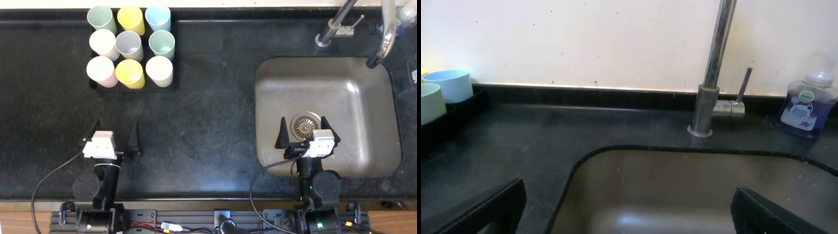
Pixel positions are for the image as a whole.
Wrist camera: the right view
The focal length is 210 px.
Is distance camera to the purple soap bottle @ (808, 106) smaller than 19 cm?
No
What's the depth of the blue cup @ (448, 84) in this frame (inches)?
16.2 in
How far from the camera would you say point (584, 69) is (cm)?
47.2 cm
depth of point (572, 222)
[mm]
289 mm
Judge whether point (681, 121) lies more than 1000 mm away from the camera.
No
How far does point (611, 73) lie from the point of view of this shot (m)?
0.474 m
